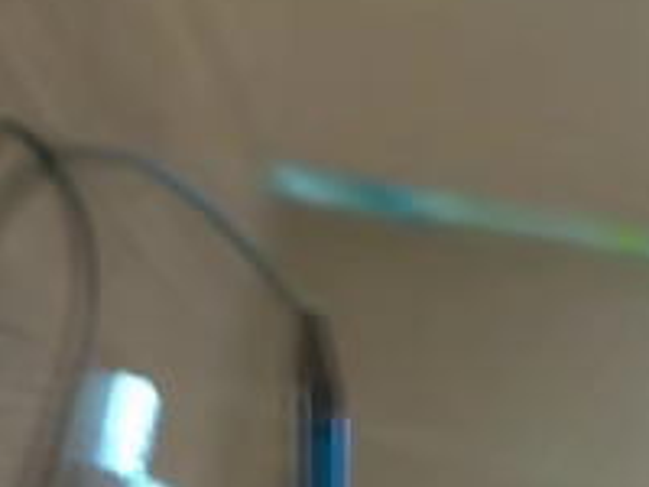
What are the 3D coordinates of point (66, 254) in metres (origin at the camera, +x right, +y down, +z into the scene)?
(-0.132, 0.006, 0.526)

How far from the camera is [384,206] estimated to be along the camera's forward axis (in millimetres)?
1060

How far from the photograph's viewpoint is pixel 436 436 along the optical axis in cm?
99.1

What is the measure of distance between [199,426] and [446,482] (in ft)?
0.831

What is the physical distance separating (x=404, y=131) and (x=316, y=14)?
0.604ft

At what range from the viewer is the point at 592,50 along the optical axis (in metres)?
0.688

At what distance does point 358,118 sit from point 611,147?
19.3 cm

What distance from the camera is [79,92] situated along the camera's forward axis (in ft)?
1.680

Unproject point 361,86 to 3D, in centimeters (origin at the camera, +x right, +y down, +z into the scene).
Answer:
(2.5, -11.7, 80.2)

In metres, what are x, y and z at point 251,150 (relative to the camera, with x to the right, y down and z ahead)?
(-0.064, -0.078, 0.891)

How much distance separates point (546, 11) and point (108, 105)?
274 millimetres

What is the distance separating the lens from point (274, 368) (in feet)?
3.317

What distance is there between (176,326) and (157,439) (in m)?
0.083

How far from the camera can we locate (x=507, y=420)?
99.2cm

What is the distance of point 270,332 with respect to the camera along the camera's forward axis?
1026 millimetres

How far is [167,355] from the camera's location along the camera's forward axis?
73.7 centimetres

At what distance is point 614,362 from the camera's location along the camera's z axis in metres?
1.002

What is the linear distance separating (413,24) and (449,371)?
1.348 ft
